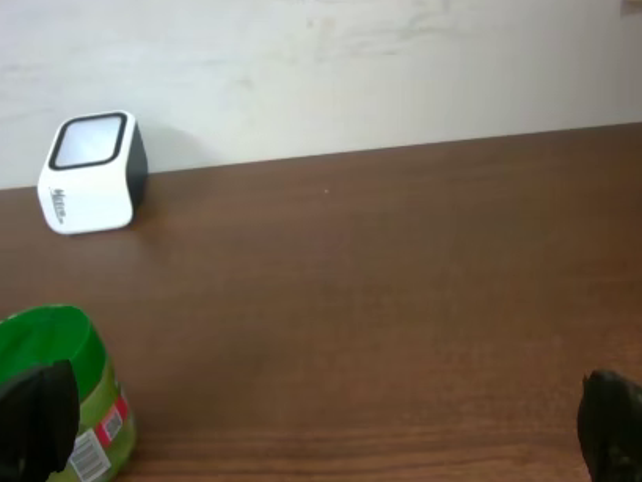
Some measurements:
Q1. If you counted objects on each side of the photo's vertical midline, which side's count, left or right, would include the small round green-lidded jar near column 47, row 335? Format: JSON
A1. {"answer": "left"}

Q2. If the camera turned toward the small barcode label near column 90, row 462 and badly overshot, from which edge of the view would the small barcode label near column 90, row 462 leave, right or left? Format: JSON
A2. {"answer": "right"}

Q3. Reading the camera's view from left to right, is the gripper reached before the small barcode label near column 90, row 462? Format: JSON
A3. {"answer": "no"}

